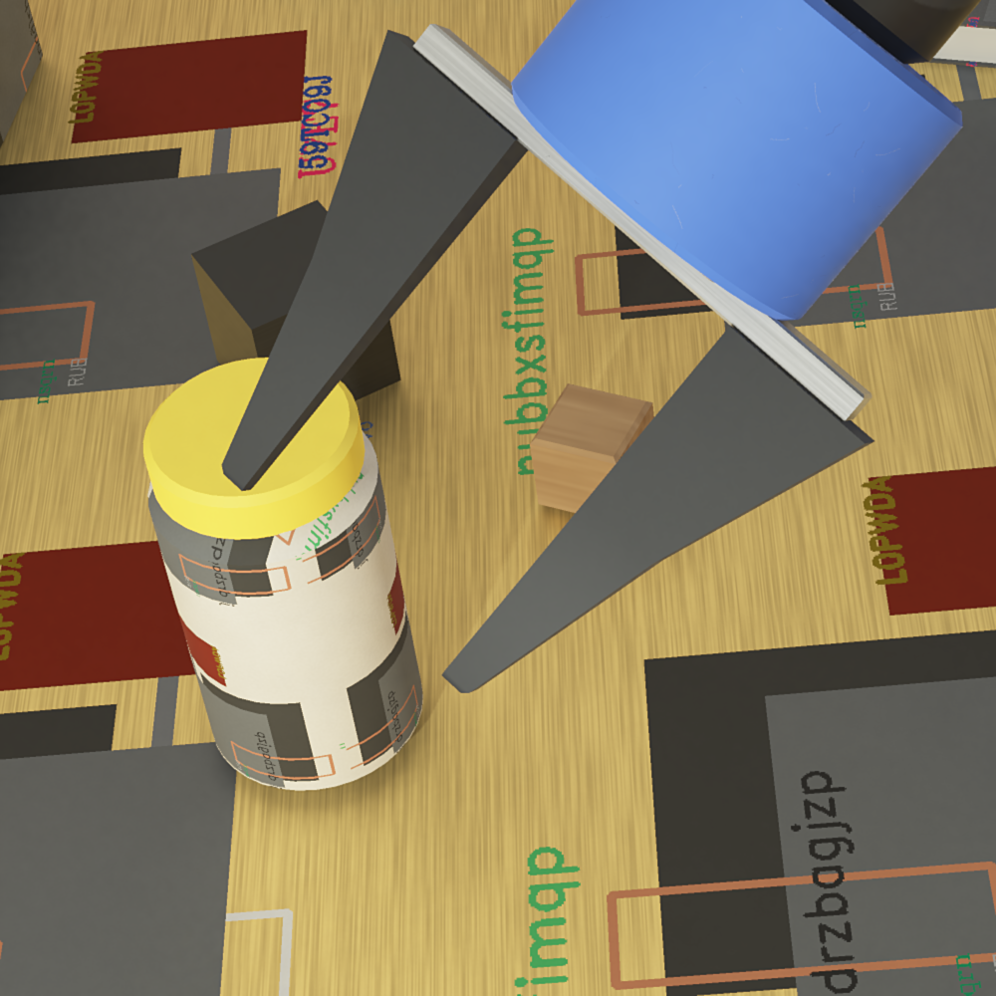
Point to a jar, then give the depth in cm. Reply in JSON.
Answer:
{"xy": [285, 587], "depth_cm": 69.3}

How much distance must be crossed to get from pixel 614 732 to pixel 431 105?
31.1 cm

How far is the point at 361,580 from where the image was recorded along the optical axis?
707 millimetres

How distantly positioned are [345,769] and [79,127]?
0.341m

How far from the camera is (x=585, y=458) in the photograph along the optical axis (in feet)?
2.628

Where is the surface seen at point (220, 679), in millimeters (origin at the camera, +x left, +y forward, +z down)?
(74, 726, 48)

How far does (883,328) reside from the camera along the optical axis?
0.866 m

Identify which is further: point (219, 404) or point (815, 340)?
point (815, 340)

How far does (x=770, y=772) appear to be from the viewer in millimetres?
743

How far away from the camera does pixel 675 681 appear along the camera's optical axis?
770mm

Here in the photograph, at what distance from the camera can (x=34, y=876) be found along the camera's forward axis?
0.745 meters

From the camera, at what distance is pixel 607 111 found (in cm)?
44.6

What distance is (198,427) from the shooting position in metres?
0.696

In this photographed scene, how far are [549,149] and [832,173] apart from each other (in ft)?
0.182

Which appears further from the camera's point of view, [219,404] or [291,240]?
[291,240]

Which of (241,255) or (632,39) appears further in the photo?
(241,255)

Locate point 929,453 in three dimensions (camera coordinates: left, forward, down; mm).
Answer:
(-130, 823, -13)

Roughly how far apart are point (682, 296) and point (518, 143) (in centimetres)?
41.1
